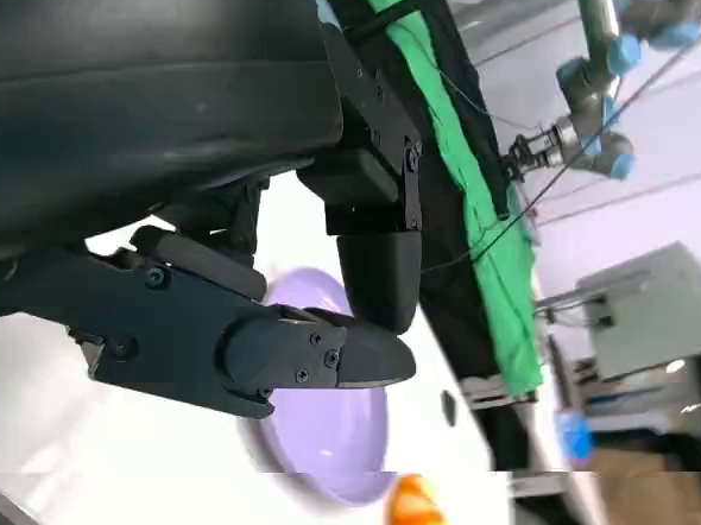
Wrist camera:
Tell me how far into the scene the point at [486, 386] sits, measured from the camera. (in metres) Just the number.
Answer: 1.00
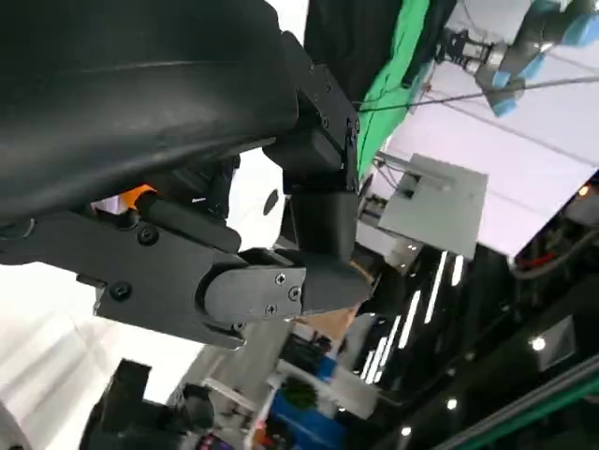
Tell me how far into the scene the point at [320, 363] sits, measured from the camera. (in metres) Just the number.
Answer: 6.58
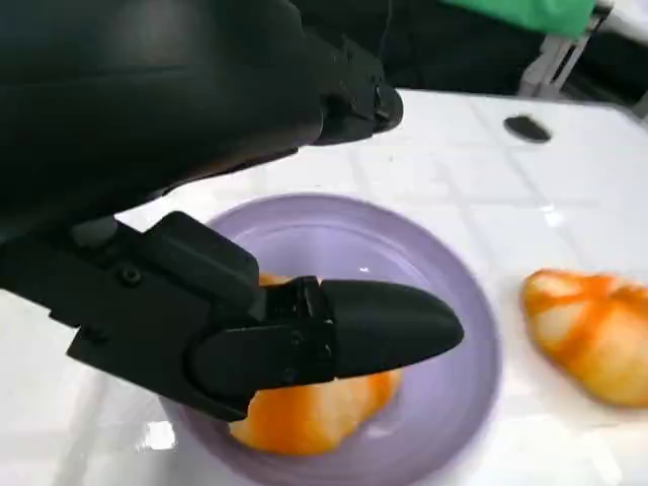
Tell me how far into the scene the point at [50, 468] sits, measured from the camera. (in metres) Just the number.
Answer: 0.18
